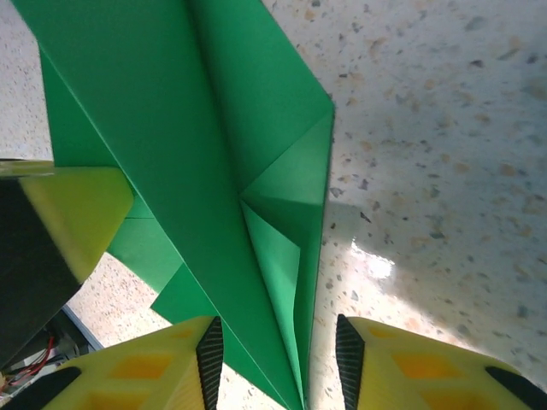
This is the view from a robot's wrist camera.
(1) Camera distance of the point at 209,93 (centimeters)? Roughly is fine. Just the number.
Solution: 12
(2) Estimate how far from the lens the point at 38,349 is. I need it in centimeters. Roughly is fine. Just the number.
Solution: 38
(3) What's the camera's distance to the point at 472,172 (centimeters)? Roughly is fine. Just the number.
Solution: 8
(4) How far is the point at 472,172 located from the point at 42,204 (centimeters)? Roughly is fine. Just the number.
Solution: 11
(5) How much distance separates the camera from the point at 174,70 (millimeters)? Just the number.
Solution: 102
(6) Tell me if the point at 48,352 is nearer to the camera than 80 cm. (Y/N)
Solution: Y.
